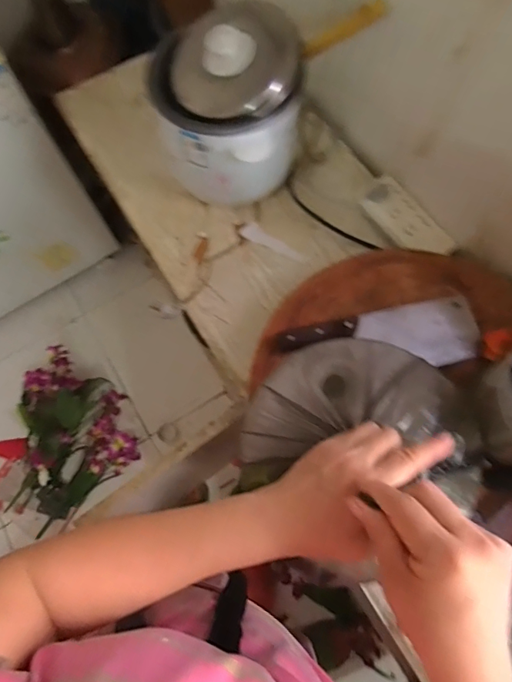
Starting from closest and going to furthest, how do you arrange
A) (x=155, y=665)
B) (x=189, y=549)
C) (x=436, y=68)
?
(x=155, y=665)
(x=189, y=549)
(x=436, y=68)

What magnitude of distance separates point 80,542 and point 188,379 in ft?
3.239

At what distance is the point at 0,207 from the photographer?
110.8cm

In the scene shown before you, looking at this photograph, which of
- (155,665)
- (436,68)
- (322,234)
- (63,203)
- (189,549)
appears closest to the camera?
(155,665)

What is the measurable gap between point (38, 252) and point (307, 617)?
1.291m

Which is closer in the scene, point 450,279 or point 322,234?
point 450,279

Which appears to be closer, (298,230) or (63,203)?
(298,230)

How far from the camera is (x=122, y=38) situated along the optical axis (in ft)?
3.914

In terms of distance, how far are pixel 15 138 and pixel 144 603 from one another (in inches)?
41.08

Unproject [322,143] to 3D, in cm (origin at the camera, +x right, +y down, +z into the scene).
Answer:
(12.8, -38.2, 85.4)

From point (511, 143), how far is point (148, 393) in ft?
3.619

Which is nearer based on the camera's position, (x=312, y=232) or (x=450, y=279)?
(x=450, y=279)

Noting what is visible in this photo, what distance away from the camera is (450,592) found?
245 mm

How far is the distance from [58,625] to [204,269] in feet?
1.864

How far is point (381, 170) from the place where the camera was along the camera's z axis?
825 millimetres

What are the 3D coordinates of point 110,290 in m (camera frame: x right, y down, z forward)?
(-0.489, -0.169, 1.450)

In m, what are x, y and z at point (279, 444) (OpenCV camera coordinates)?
(0.024, 0.107, 0.446)

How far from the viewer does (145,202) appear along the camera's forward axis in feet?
2.675

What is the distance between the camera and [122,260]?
1450 mm

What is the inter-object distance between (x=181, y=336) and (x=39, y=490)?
60.8 cm

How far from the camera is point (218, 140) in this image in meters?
0.649

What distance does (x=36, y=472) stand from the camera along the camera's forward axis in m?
1.199

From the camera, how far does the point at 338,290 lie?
66.6 centimetres
